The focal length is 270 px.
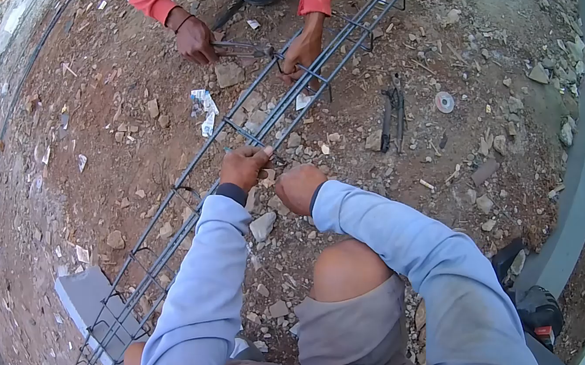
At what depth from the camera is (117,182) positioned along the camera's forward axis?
0.772 meters

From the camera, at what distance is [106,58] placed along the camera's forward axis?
815mm

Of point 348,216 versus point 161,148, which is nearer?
point 348,216

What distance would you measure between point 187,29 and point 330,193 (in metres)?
0.476

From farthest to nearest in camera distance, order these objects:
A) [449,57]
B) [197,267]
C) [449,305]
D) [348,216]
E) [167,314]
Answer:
[449,57] → [348,216] → [197,267] → [167,314] → [449,305]

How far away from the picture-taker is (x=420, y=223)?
0.963 feet

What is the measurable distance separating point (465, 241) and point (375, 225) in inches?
4.74

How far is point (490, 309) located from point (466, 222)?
19.80 inches

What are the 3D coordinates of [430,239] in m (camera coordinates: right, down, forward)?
(0.156, 0.062, 0.272)

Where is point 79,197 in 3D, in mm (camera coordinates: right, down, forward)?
(-817, 49, 810)

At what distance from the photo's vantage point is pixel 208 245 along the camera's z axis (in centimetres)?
33.5

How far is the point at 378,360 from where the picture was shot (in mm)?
314

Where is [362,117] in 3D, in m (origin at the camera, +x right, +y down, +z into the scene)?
(0.180, -0.165, 0.665)

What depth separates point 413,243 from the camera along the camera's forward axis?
286 millimetres

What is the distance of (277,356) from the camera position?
64.2 centimetres

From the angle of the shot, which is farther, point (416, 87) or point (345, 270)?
point (416, 87)

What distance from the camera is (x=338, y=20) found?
67.4 centimetres

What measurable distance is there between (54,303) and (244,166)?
123.3 centimetres

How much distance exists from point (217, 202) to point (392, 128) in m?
0.484

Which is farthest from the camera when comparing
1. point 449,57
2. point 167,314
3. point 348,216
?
point 449,57

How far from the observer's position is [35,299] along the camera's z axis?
2.711 feet

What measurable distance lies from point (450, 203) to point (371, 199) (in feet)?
1.294

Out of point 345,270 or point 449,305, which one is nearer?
point 449,305
